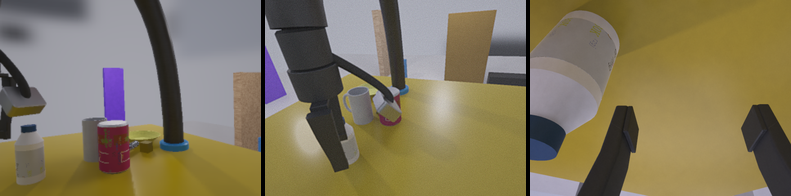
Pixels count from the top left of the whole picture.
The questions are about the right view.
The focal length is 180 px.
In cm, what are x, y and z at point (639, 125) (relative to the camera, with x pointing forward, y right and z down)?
(29.2, -3.3, 4.4)

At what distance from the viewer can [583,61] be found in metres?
0.13

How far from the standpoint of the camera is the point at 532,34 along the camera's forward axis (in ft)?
0.60

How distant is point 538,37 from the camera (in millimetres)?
185

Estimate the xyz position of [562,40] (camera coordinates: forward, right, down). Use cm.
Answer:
(13.0, -6.8, -4.0)

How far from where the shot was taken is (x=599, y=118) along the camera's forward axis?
0.928ft

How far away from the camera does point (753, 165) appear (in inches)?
15.70

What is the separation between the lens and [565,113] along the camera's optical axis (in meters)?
0.11

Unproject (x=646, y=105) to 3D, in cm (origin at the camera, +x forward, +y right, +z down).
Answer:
(25.5, -1.9, 1.0)

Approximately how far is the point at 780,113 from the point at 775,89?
5.8cm

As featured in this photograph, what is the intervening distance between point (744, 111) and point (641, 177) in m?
0.34

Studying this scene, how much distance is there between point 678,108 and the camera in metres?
0.26

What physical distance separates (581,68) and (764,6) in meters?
0.16

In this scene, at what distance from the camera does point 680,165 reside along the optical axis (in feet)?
1.33

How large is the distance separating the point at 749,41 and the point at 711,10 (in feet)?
0.17

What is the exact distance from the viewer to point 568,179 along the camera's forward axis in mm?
490

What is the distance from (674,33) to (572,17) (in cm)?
8.9
